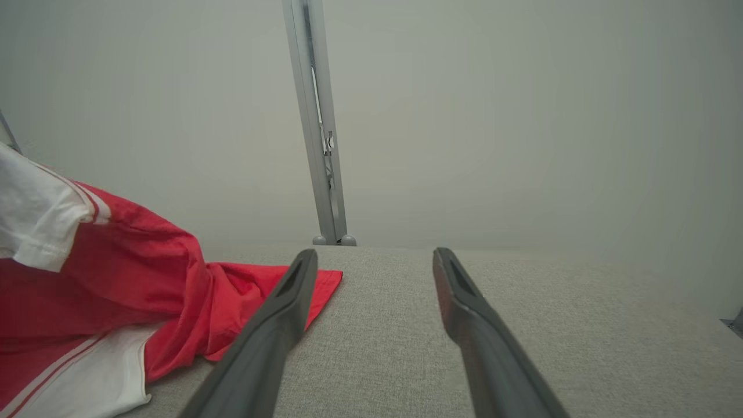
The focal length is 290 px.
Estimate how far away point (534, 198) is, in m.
0.598
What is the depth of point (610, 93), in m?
0.493
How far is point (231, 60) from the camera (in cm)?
59.8
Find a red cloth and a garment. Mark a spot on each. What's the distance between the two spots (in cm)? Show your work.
Red cloth: at (135, 277), depth ≈ 24.3 cm
Garment: at (109, 280), depth ≈ 23.7 cm
Offset across the image ≈ 1.9 cm
Depth offset = 24.3 - 23.7 = 0.6 cm
Distance = sqrt(offset across the image^2 + depth offset^2) = sqrt(1.9^2 + 0.6^2) = 2.0 cm
